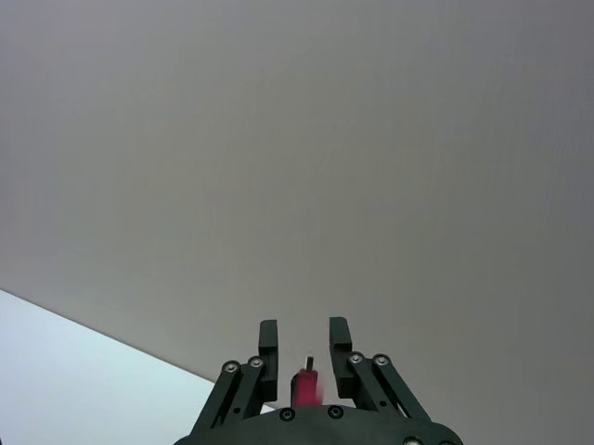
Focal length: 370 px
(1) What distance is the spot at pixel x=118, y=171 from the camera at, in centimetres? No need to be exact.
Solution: About 41 cm from the camera.
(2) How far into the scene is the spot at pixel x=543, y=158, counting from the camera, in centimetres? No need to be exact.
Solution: Roughly 22 cm from the viewpoint.
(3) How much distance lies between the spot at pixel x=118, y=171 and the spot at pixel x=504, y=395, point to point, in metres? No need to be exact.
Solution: approx 0.42 m
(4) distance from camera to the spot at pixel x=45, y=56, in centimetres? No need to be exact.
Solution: Close to 42 cm.
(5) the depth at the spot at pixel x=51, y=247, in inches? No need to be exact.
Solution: Roughly 20 in.
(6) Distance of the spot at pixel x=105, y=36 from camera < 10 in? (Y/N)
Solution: N
